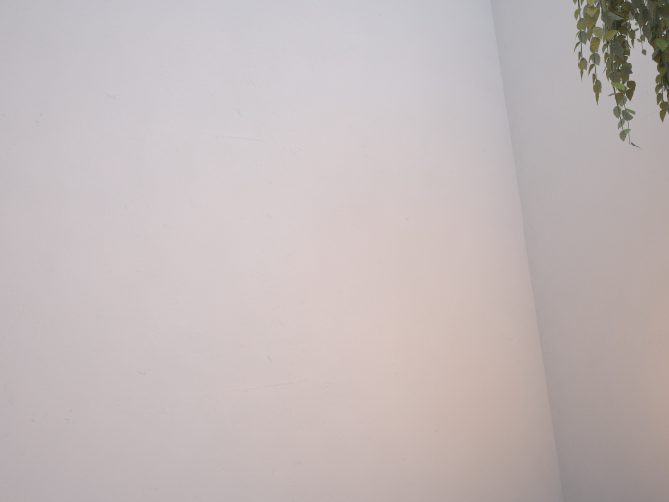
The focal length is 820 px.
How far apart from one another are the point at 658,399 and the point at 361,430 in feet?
3.89

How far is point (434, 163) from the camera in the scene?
363 cm

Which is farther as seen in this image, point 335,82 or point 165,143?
point 335,82

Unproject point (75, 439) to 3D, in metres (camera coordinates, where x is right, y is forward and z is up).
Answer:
(-0.70, 2.67, -0.55)

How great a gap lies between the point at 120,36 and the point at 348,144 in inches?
32.7

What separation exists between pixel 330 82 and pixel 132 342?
1263 millimetres

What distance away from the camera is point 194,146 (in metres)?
3.08

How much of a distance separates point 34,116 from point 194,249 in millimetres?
569

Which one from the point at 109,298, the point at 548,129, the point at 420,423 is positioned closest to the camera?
the point at 109,298

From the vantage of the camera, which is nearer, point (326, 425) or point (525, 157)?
point (326, 425)

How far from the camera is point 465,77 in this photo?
3851mm

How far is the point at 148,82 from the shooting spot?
3059 millimetres

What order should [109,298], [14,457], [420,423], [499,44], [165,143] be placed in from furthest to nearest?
[499,44] > [420,423] > [165,143] > [109,298] > [14,457]

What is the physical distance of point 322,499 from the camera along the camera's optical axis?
2.99m

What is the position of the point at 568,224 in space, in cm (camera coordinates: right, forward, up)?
(100, 359, 13)

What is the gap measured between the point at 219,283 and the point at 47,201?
1.75ft

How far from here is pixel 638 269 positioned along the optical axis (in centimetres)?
325

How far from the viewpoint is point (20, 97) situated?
2.84 meters

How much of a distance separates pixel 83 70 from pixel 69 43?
86 millimetres

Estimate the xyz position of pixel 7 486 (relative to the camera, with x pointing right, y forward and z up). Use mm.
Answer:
(-831, 2556, -645)

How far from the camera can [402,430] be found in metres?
3.23

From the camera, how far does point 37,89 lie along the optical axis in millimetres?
2876

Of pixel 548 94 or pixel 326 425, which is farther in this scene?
pixel 548 94
